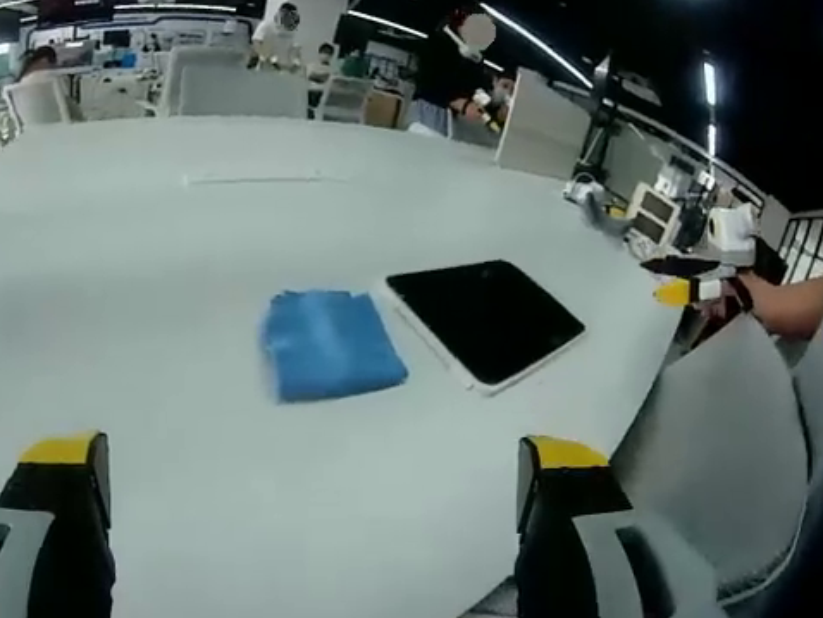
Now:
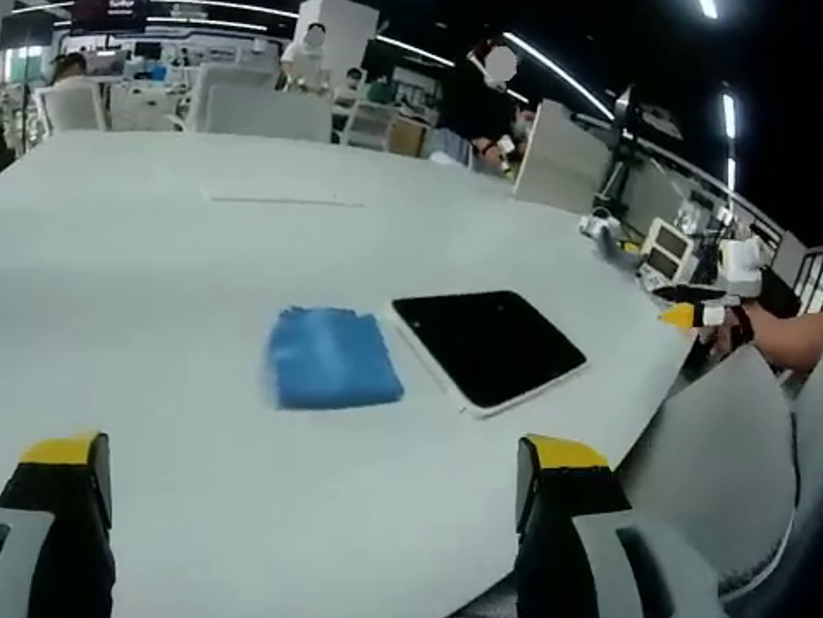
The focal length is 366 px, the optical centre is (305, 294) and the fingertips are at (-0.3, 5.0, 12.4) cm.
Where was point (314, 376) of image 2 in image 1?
[314, 364]
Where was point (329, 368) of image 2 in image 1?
[329, 355]
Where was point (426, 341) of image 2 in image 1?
[424, 318]
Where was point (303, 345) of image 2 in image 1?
[300, 331]
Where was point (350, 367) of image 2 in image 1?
[350, 352]
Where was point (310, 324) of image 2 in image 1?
[305, 308]
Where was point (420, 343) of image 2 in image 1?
[419, 321]
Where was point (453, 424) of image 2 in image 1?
[458, 405]
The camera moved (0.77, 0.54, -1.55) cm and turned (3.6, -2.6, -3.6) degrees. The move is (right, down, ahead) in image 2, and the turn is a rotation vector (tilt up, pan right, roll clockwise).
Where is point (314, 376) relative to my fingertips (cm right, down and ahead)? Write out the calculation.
Same point in image 1: (314, 364)
Lens distortion: small
With the camera's turn undone = (314, 364) rotated by (-3.6, 2.6, 3.6) degrees = (326, 389)
Parallax in y = 389 - 376 = 13 px
Pixels from centre = 389 - 294 = 95 px
Depth = (focal length × move down - pixels from centre × move ahead) / parallax = (366 × 0.54 - 95 × (-1.55)) / 13 = (197.64 - (-147.25)) / 13 = 344.89 / 13 = 26.5 cm
Right of the camera = (x - centre x) × depth / focal length = (314 - 305) × 26.5 / 366 = 0.7 cm
Down from the camera = (y - centre y) × depth / focal length = (376 - 294) × 26.5 / 366 = 5.9 cm
From the fingertips = (right, down, depth) - fingertips = (0.7, 5.9, 26.5) - (-0.3, 5.0, 12.4) = (1.0, 0.9, 14.1) cm
Between the fingers? no
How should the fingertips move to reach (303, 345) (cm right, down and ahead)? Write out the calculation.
Same point in image 1: (300, 331)
Lens distortion: too large to triangulate
Depth ≈ 29.3 cm
Right of the camera = (x - centre x) × depth / focal length = (303 - 305) × 29.3 / 366 = -0.2 cm
Down from the camera = (y - centre y) × depth / focal length = (345 - 294) × 29.3 / 366 = 4.1 cm
From the fingertips = (right, down, depth) - fingertips = (-0.2, 4.1, 29.3) - (-0.3, 5.0, 12.4) = (0.1, -0.9, 16.9) cm
Between the fingers? no
